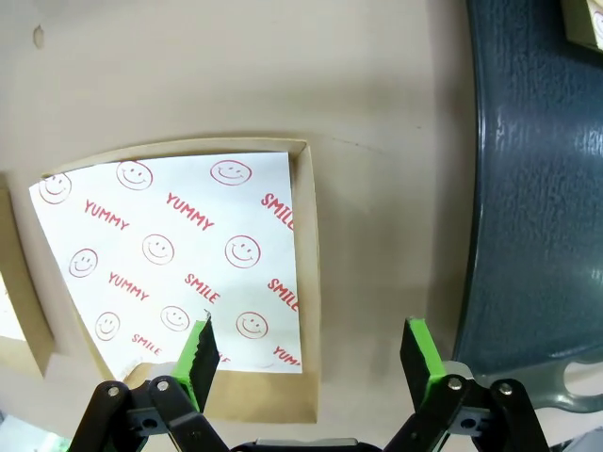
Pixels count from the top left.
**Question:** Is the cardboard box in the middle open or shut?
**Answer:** The cardboard box is open at the top.

**Question:** how far is it the empty lined box at (180, 244) to the dark tray at (537, 188)
Answer in cm. A rough figure will do. Leave out the unit.
**Answer:** 18

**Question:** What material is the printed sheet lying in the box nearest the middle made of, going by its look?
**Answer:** Paper

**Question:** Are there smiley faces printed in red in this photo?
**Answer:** Yes, there are several.

**Question:** Estimate the camera's range to the empty lined box at (180, 244). Answer in cm. A rough figure will do. Leave out the unit.
**Answer:** 17

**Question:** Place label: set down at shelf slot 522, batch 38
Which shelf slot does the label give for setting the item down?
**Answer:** Shelf slot 522

